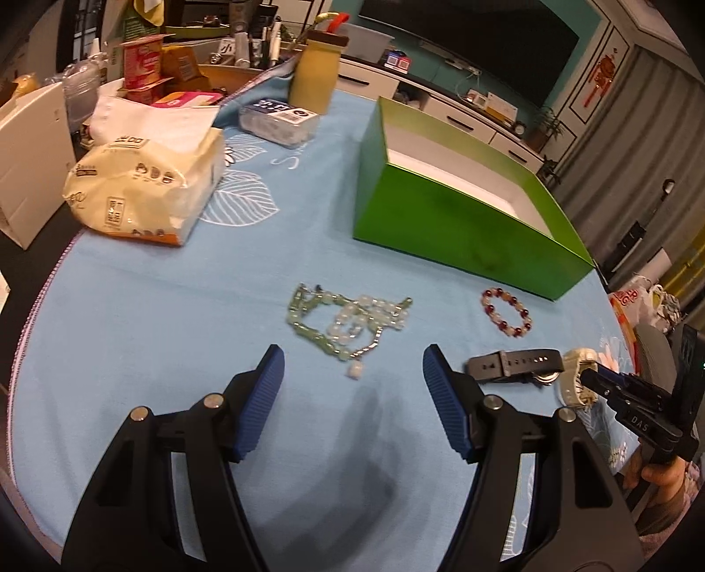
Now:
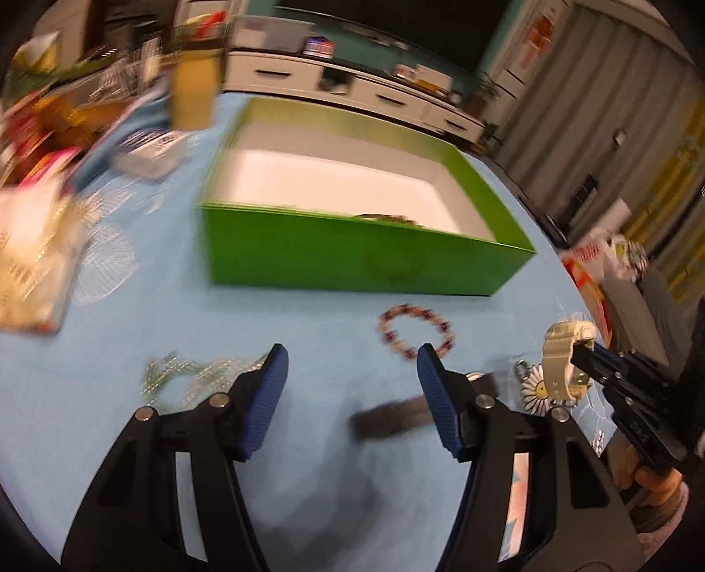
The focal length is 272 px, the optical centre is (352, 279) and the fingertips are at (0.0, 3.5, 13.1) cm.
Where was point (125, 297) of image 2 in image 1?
[269, 231]
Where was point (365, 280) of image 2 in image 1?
[469, 263]
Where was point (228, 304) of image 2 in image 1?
[368, 256]
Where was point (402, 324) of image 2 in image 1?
[497, 302]
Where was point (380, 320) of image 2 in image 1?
[482, 295]
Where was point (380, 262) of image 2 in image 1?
[479, 251]
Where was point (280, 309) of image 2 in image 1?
[411, 270]
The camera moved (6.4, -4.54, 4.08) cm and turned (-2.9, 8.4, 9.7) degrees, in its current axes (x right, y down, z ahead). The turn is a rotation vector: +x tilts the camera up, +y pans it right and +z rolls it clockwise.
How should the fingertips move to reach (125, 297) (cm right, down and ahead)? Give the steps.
Same point in image 1: (269, 231)
Lens distortion: too large to triangulate
Estimated depth ≈ 14.2 cm
Right of the camera ≈ -16.1 cm
Down from the camera ≈ 1.3 cm
From the fingertips = (right, down, depth) - fingertips = (-16.1, 1.3, 14.2) - (0.0, 3.5, 13.1) = (-16.1, -2.2, 1.1) cm
Would the fingertips close on that exact spot? no
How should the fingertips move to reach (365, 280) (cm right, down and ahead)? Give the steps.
Same point in image 1: (469, 263)
Lens distortion: too large to triangulate
Estimated depth ≈ 20.3 cm
Right of the camera = (x - centre x) × depth / focal length = (365 - 352) × 20.3 / 272 = 1.0 cm
Down from the camera = (y - centre y) × depth / focal length = (280 - 279) × 20.3 / 272 = 0.1 cm
From the fingertips = (right, down, depth) - fingertips = (1.0, 0.1, 20.3) - (0.0, 3.5, 13.1) = (1.0, -3.4, 7.2) cm
Would the fingertips close on that exact spot? no
